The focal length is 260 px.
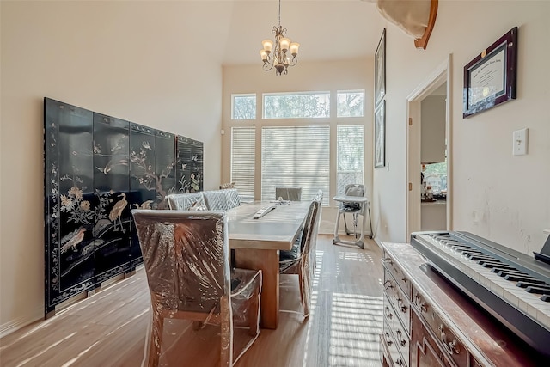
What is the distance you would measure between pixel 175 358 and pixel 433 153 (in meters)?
3.81

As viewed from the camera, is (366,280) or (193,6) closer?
(366,280)

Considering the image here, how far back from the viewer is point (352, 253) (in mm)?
4066

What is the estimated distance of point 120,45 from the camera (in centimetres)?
299

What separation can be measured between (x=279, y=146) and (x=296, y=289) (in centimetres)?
360

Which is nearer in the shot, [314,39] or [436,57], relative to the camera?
[436,57]

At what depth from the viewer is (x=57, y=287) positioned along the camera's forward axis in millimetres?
2236

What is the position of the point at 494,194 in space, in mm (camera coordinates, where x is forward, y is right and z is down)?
(1370, 1175, 60)

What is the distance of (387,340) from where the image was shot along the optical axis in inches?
59.7

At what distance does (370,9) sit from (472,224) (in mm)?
4656

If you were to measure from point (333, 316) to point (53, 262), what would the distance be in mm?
2465

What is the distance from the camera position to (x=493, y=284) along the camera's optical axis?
0.72m

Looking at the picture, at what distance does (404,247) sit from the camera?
1526mm

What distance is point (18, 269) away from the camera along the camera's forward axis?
2025 mm

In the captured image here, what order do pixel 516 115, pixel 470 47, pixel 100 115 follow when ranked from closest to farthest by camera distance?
pixel 516 115 < pixel 470 47 < pixel 100 115

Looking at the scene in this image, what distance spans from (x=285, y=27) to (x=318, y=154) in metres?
2.62

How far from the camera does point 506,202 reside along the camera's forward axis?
4.17 ft

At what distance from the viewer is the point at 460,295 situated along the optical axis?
907 millimetres

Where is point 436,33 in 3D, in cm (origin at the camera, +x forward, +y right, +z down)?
(210, 132, -122)

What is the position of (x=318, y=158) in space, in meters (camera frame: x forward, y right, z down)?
(5.65, 0.96, -0.55)

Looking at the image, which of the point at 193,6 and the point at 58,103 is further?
the point at 193,6

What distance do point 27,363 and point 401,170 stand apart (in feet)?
12.2

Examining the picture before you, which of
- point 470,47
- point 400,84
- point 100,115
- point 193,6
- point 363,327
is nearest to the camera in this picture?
point 470,47
